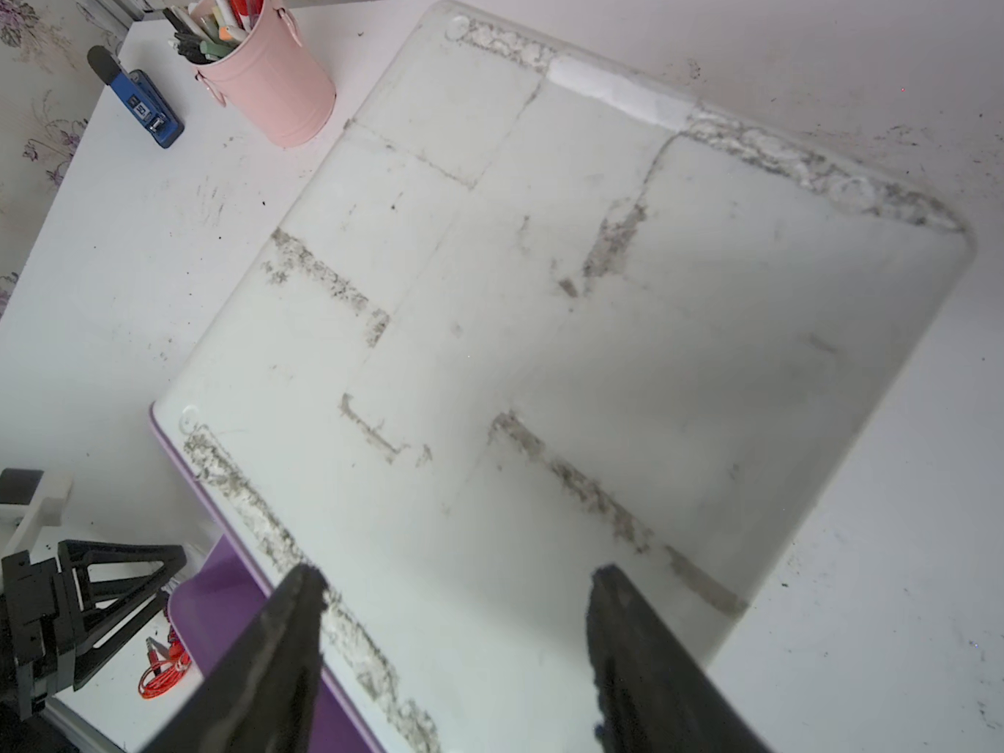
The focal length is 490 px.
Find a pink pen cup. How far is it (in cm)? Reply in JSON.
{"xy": [266, 78], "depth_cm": 45.4}
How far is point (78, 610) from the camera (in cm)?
31.1
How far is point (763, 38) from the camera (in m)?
0.39
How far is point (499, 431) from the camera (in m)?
0.14
